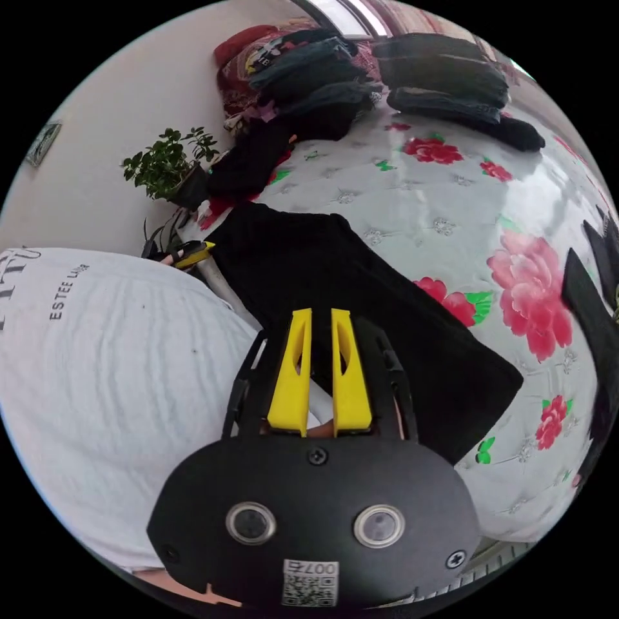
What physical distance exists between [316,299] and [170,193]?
93.5 centimetres

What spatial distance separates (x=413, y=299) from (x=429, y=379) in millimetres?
112

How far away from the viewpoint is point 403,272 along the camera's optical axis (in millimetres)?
265

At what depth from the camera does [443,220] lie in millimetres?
249

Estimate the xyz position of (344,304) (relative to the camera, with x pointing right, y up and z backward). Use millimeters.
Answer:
(55, 16, -272)

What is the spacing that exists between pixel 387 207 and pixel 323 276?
20.3 centimetres

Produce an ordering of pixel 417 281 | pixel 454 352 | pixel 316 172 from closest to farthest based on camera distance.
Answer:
pixel 454 352 < pixel 417 281 < pixel 316 172

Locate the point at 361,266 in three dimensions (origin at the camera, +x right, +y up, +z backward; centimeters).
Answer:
(8.3, 7.5, -27.2)

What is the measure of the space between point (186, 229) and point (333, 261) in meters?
0.964

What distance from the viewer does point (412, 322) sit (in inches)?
8.86

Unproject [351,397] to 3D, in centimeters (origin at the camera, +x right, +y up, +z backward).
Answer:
(1.7, -3.3, -6.6)

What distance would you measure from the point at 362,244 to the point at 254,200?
46.4 cm

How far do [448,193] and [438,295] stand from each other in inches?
9.30

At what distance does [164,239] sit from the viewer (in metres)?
1.020

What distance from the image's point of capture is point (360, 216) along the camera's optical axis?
32.9 cm

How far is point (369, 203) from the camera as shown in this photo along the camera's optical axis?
32.8 centimetres

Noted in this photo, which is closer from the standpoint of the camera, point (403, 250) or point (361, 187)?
point (403, 250)

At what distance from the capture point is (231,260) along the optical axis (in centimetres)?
41.6

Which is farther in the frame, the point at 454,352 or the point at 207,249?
the point at 207,249

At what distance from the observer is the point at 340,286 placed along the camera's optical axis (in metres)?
0.282

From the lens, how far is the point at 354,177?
0.367m

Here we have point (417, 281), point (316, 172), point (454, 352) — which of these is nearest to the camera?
point (454, 352)
